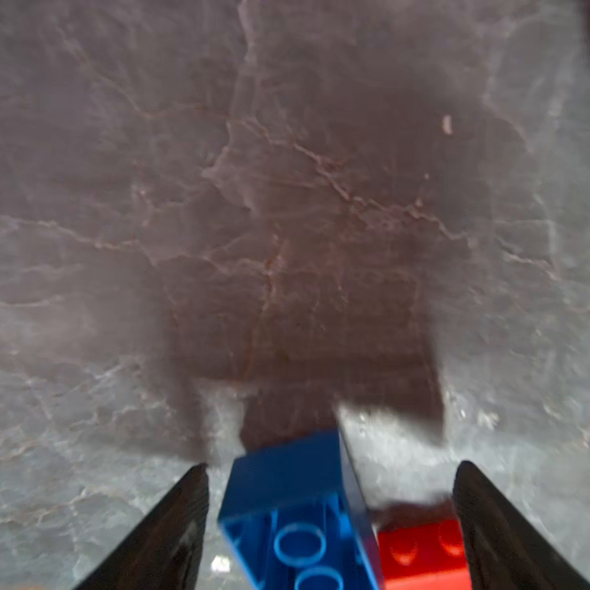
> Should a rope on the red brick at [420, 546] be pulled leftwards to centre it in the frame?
yes
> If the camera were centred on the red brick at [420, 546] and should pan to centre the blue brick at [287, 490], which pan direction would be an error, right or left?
right
